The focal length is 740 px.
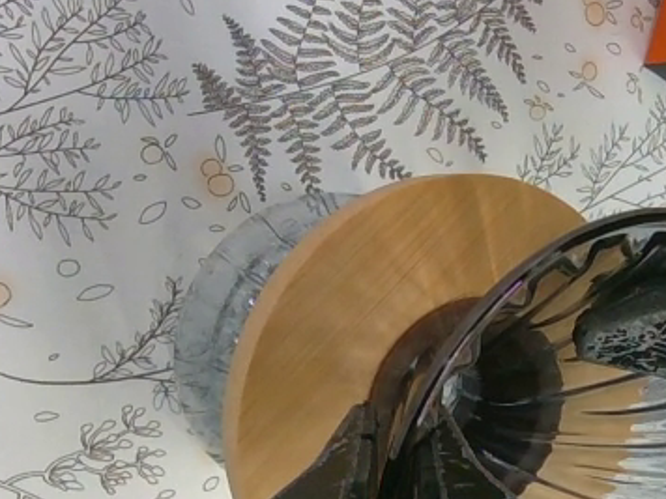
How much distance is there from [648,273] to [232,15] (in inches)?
6.66

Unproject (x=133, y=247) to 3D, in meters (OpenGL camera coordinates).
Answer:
(-0.065, 0.000, -0.249)

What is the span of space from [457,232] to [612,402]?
0.062 metres

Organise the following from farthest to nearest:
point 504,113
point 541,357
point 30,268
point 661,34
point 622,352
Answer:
1. point 661,34
2. point 504,113
3. point 30,268
4. point 541,357
5. point 622,352

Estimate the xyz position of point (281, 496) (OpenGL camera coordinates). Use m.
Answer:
(-0.007, -0.033, -0.095)

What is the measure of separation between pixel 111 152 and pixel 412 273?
0.397 ft

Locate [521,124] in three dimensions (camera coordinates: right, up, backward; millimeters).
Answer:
(79, 52, -308)

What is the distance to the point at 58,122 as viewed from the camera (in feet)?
0.779

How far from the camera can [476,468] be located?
104 mm

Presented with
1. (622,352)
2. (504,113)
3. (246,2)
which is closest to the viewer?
(622,352)

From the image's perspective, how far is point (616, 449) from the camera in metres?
0.183

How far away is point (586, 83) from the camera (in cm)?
32.1

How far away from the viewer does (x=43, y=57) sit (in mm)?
235

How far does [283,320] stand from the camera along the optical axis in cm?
15.8

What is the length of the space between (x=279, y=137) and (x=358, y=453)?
6.67 inches

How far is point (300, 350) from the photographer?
16.0cm

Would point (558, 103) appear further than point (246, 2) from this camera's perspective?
Yes

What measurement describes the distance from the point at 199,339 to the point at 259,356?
0.108 metres

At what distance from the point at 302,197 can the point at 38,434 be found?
11.9cm

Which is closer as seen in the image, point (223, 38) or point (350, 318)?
point (350, 318)

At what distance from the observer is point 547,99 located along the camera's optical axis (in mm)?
313

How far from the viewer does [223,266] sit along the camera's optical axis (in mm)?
262

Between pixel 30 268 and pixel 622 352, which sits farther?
pixel 30 268
